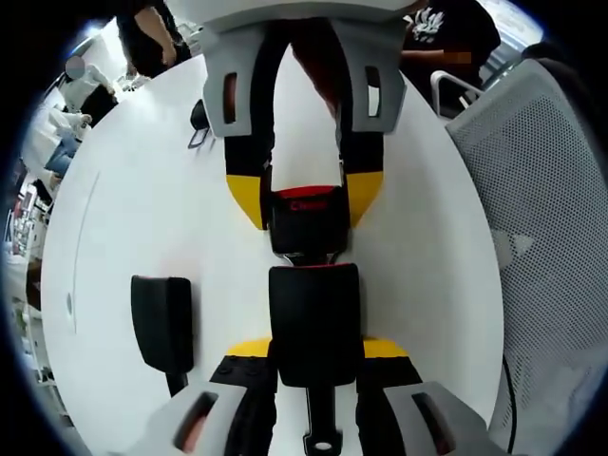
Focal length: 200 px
What's the distance from my viewpoint to point (251, 369), in cm?
around 6.8 cm

What's the distance from my viewpoint to point (310, 294), in cm?
around 10.1 cm

What's the distance from my viewpoint to point (157, 338), in cm?
around 9.3 cm

What's the distance from my viewpoint to point (383, 194), in cm?
around 15.4 cm

What's the distance from my viewpoint to point (222, 147), in cm?
around 17.2 cm

What's the distance from my viewpoint to point (147, 234), in cm?
around 14.8 cm

Depth to point (427, 318), please. [cm]
around 12.5 cm

